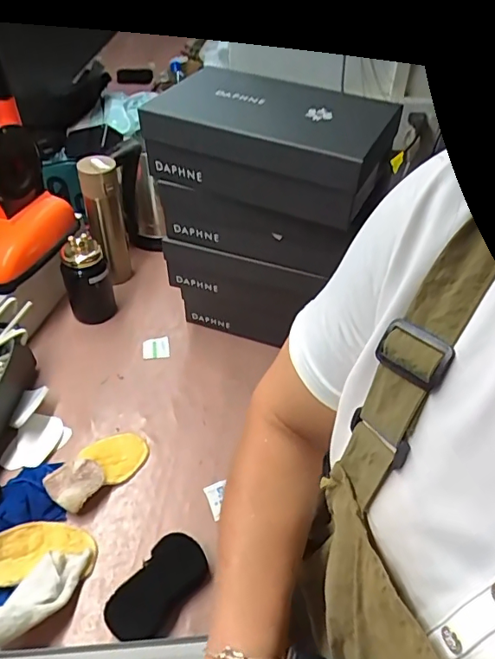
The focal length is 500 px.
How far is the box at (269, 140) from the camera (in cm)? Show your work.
Edge pixels: (138, 115), (380, 165)
Physical span across the view: about 33.1 cm
Span in the image = sqrt((380 - 138)^2 + (165 - 115)^2) = 247 px
Distance = focal length * physical span / span in the image = 500 * 33.1 / 247 = 67.0 cm
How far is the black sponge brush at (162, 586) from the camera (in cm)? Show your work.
Edge pixels: (198, 543), (115, 638)
Physical span across the view: about 14.6 cm
Span in the image = sqrt((198 - 115)^2 + (638 - 543)^2) = 126 px
Distance = focal length * physical span / span in the image = 500 * 14.6 / 126 = 57.9 cm
